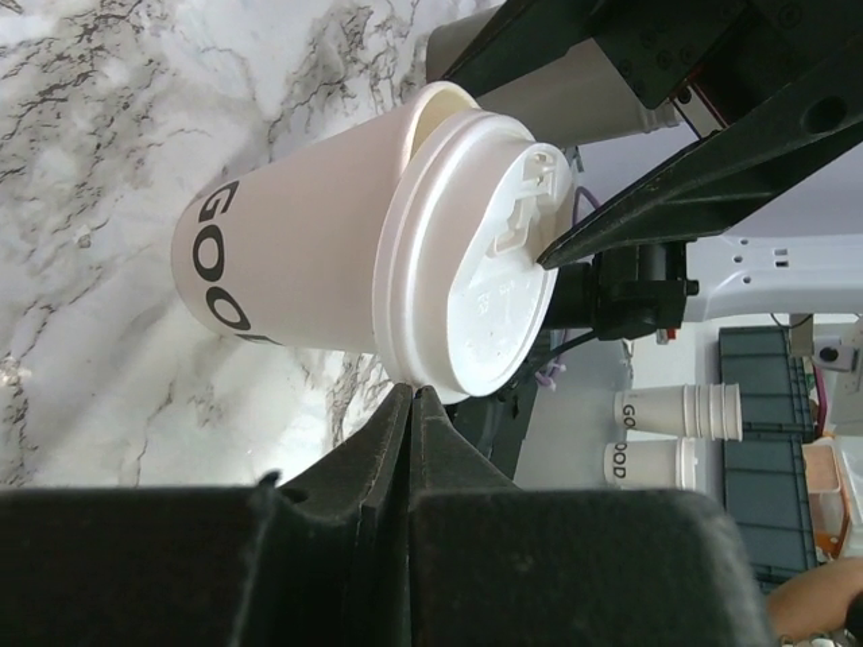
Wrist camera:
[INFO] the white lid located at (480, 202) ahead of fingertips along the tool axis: 3 cm
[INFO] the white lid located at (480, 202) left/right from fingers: Right 2 cm
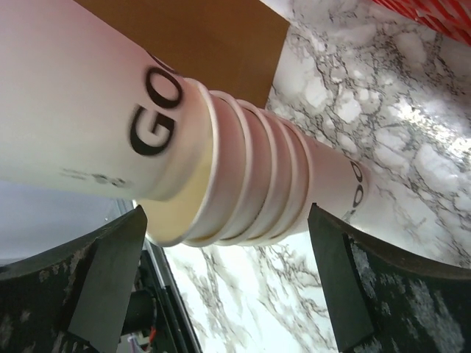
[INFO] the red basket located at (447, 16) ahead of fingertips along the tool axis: 9 cm
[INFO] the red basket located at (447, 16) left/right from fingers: Right 12 cm
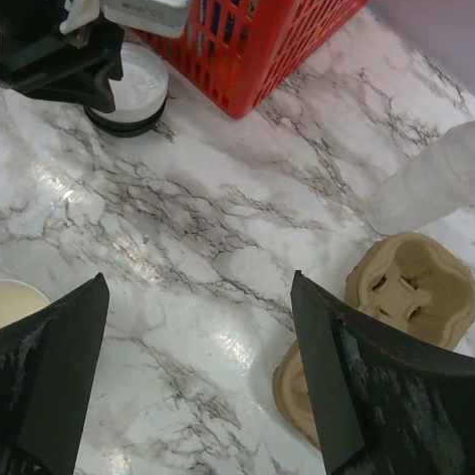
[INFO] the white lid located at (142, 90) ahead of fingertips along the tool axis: 31 cm
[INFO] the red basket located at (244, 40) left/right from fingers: Right 3 cm
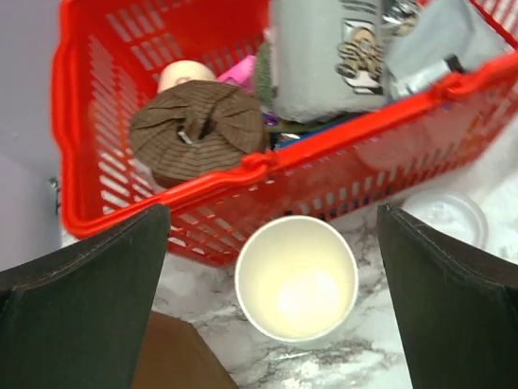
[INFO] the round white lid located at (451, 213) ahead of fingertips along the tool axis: 15 cm
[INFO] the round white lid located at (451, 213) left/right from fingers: Right 20 cm
